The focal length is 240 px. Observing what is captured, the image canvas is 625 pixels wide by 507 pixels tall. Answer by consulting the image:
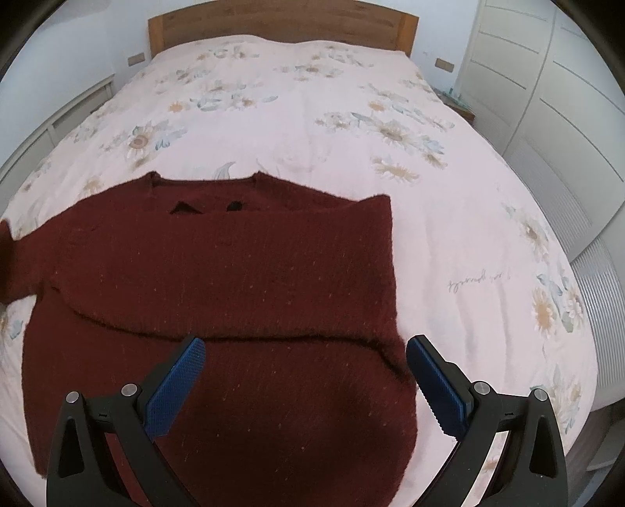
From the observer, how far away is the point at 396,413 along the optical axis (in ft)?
0.565

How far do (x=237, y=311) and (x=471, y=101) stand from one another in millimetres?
2086

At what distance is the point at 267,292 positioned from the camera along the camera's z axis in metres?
0.225

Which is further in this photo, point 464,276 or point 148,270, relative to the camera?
point 464,276

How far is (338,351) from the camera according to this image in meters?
0.204

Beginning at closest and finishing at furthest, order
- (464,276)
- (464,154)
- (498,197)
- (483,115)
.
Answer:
1. (464,276)
2. (498,197)
3. (464,154)
4. (483,115)

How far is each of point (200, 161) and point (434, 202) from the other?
39.0 centimetres

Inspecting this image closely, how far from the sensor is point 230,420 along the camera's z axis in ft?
0.536

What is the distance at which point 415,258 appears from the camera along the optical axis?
27.7 centimetres

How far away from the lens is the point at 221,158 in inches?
13.86

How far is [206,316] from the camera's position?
0.681 feet

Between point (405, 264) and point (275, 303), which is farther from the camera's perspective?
point (405, 264)

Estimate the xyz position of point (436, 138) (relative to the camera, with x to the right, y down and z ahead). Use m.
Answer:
(0.333, -0.333, 0.498)

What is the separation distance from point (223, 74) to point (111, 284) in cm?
91.6

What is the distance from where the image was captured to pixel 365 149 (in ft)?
1.317

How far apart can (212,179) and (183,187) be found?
0.148 feet

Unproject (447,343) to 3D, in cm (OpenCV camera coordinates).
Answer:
(15.1, 8.4, 22.2)

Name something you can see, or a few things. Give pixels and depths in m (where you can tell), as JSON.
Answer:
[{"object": "dark red knitted sweater", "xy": [234, 281], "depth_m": 0.229}, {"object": "bed", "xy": [312, 116], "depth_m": 0.468}, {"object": "wooden headboard", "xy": [281, 23]}]
